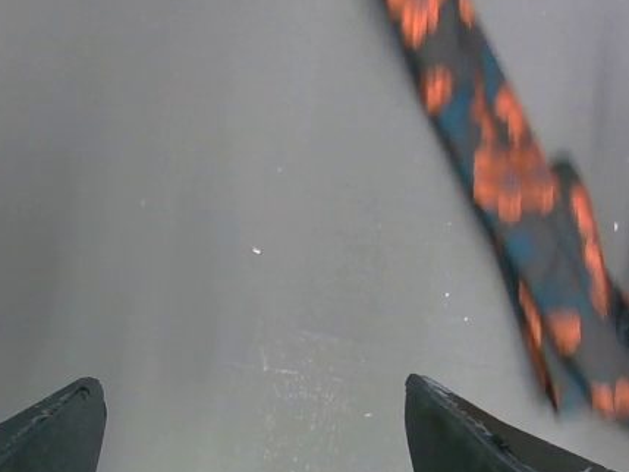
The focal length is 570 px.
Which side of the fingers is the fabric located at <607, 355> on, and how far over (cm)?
23.7 to the right
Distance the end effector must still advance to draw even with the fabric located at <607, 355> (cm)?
14.4
